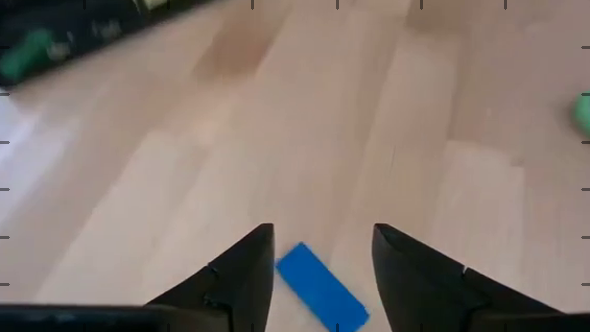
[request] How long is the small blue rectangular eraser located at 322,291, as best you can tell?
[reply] 5.0 cm
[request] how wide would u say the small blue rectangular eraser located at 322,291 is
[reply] 2.0 cm
